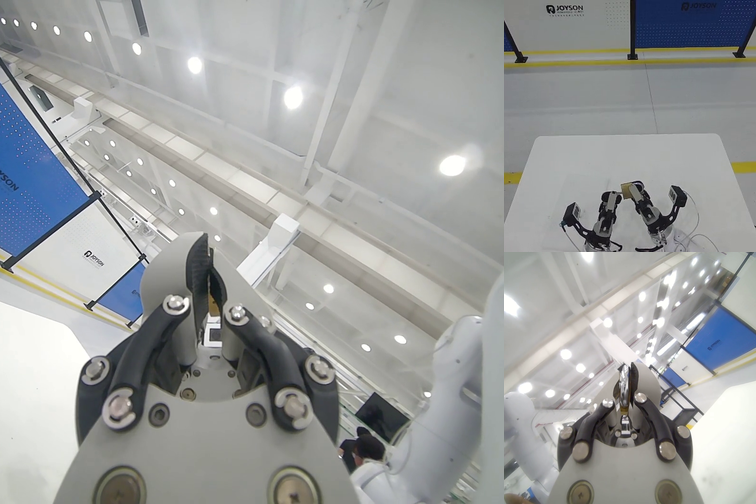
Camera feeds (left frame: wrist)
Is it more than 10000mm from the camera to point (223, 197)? no
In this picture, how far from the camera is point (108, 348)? around 249.7cm
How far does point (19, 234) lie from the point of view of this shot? around 174.2cm
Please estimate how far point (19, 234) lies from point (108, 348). around 159.6cm
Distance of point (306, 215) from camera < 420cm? no
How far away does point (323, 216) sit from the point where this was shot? around 736.3cm
